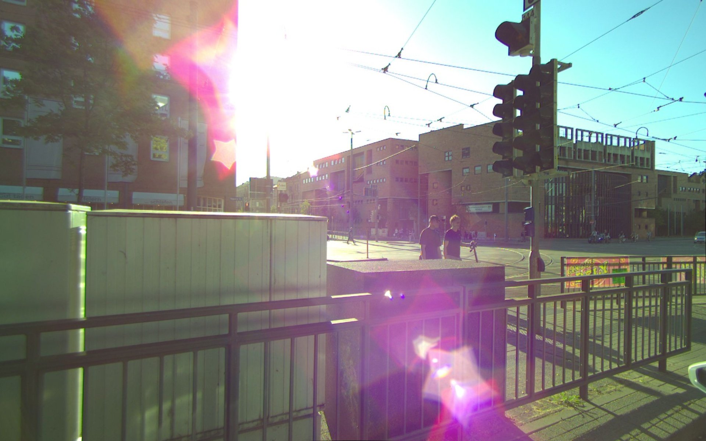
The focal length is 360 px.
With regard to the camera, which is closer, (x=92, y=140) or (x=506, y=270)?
(x=92, y=140)

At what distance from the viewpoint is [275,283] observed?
9.65m

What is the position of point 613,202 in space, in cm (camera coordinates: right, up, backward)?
(4838, 379, -6791)

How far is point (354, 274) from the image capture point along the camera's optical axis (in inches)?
462

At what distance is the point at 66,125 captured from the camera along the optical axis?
11.1m

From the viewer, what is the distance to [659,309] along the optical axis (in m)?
6.57

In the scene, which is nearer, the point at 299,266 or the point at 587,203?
the point at 299,266

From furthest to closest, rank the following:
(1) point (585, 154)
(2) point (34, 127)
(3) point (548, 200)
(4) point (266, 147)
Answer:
1. (1) point (585, 154)
2. (3) point (548, 200)
3. (4) point (266, 147)
4. (2) point (34, 127)

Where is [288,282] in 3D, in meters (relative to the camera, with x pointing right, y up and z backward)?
(-1.81, -1.55, -9.80)

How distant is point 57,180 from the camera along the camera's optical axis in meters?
22.5

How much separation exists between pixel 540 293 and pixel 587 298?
0.99 meters

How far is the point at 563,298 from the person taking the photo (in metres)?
7.78

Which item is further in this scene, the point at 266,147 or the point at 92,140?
the point at 266,147

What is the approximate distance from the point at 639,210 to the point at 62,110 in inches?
3829

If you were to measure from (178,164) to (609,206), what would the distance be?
242 feet

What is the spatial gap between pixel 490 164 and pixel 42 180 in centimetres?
2705

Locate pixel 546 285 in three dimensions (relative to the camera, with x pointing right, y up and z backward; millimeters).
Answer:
(5179, -1629, -9801)

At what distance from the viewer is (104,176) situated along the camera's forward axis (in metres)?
19.8

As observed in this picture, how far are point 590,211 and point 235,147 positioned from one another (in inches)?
2201

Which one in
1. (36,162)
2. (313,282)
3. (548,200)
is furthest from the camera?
(548,200)

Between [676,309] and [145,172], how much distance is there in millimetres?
27714

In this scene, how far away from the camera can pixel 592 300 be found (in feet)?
25.7

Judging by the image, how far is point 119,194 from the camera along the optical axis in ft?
78.8
